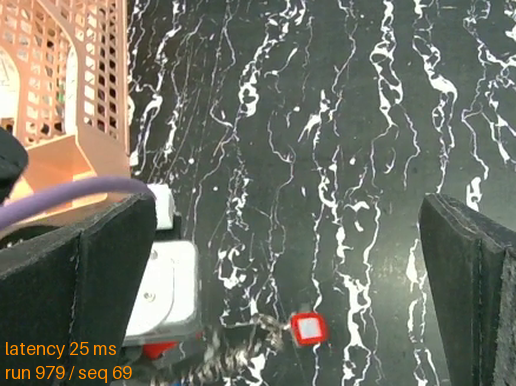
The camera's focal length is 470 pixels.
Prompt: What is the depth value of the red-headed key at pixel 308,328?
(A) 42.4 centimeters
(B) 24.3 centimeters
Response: A

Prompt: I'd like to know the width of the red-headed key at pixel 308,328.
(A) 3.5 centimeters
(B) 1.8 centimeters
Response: A

